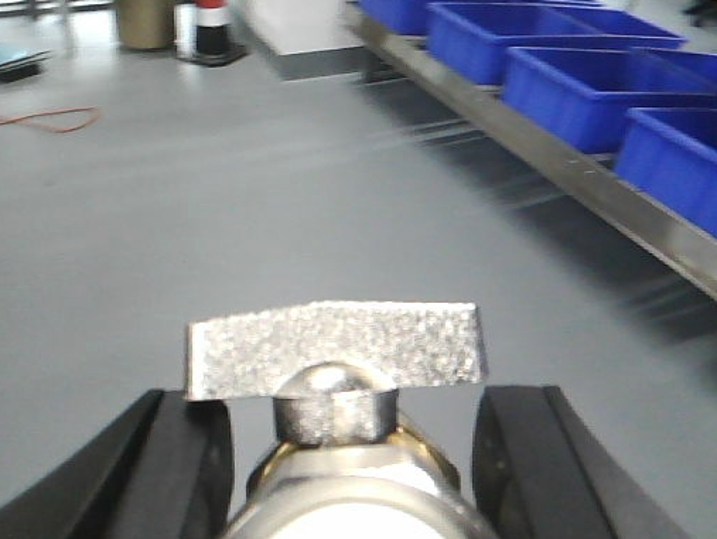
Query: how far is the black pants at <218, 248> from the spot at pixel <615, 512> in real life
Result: Can't see any black pants
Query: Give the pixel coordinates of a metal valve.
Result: <337, 350>
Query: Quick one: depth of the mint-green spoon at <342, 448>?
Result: Mint-green spoon not found
